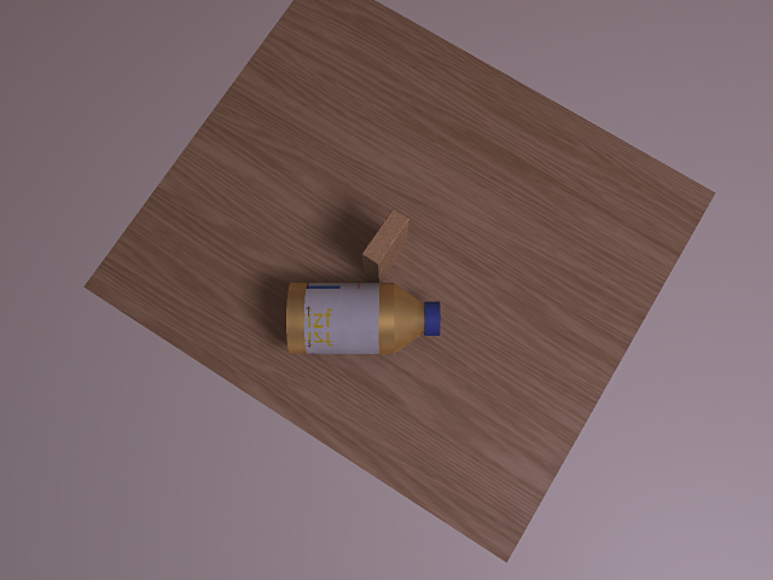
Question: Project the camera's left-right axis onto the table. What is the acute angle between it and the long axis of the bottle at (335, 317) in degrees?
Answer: 0°

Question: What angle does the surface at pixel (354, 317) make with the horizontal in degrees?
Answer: 8°

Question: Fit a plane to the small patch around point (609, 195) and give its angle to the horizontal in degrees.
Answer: 0°

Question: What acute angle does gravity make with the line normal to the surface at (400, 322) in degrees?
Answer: 38°

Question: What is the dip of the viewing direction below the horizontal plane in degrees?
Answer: 78°

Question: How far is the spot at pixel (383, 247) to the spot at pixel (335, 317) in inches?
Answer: 2.8 in

